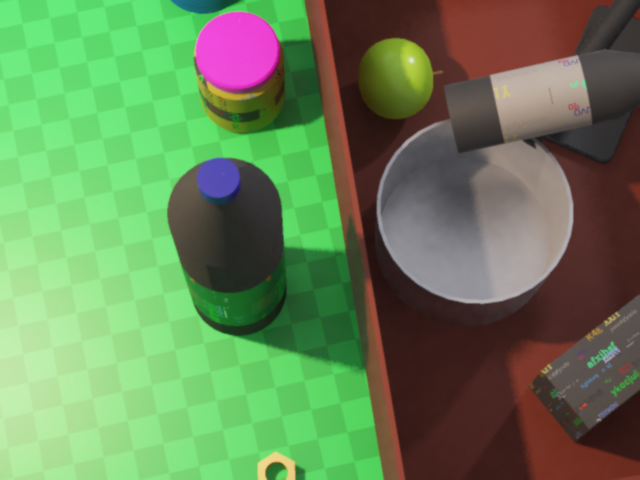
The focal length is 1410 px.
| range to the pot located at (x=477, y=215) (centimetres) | 131 |
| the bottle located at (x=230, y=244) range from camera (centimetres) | 105 |
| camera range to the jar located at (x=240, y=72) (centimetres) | 125 |
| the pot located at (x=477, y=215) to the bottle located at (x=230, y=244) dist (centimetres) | 34 |
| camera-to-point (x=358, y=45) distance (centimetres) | 137 |
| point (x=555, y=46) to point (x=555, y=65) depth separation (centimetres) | 18 |
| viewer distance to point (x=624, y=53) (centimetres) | 118 |
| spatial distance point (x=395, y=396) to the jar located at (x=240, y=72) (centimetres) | 32 |
